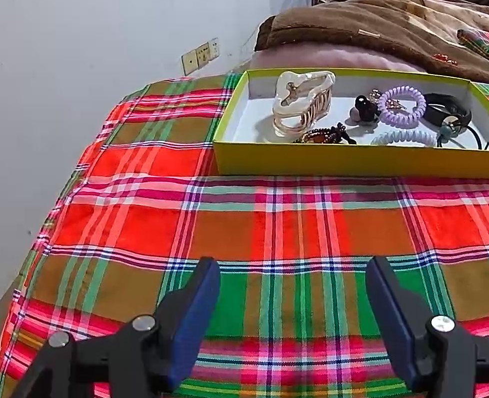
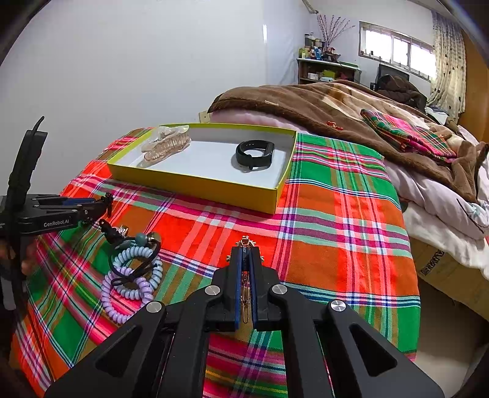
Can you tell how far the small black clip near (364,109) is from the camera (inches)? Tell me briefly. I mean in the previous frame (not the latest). Somewhere near 10.3 inches.
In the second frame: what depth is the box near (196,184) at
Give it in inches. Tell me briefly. About 7.8 inches from the camera.
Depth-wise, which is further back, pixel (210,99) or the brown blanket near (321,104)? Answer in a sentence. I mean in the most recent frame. Pixel (210,99) sits farther back.
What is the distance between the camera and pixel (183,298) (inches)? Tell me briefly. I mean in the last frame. Estimated at 5.2 inches.
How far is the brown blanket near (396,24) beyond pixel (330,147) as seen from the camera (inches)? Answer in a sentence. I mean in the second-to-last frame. The brown blanket near (396,24) is 13.2 inches farther back.
